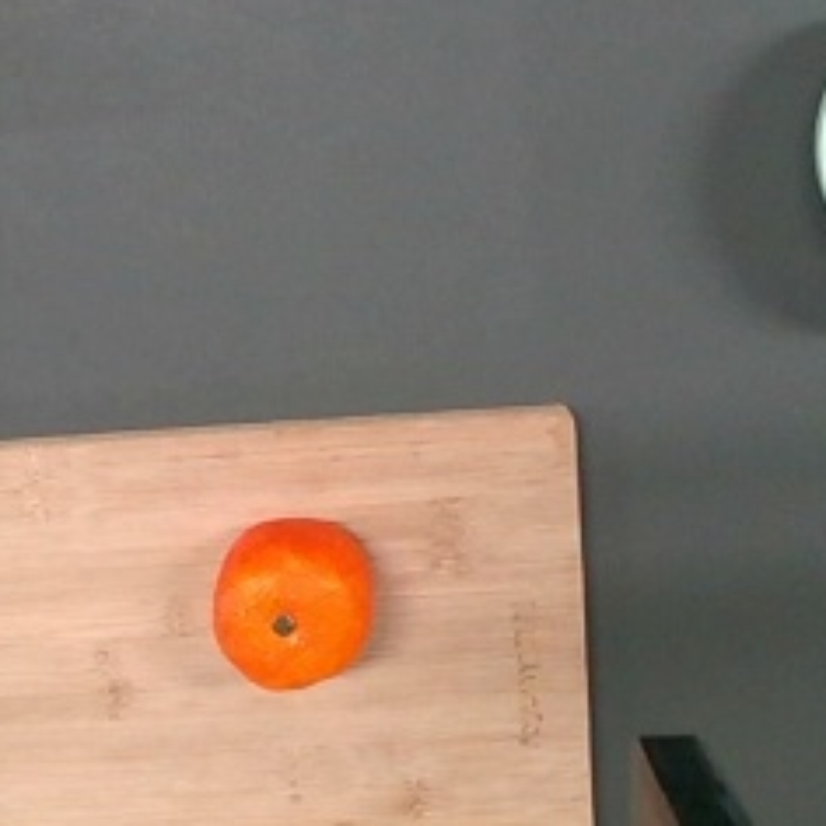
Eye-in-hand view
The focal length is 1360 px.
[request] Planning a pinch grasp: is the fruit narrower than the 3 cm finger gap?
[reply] no
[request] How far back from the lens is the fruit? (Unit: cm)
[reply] approx. 54.4 cm
